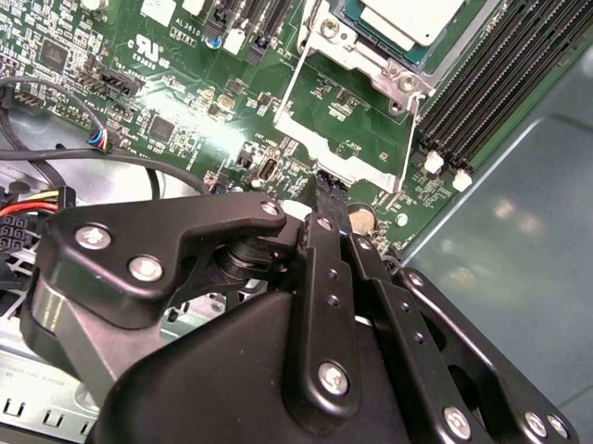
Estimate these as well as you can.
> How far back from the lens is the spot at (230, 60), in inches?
Maybe 7.0 inches.
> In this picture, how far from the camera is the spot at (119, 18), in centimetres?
Its depth is about 16.8 centimetres.
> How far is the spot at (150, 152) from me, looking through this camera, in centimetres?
Approximately 20.1 centimetres.
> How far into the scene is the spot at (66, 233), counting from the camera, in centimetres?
Around 6.8 centimetres.
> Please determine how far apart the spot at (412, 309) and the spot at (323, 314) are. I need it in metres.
Estimated: 0.031 metres.
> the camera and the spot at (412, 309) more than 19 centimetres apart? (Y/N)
N
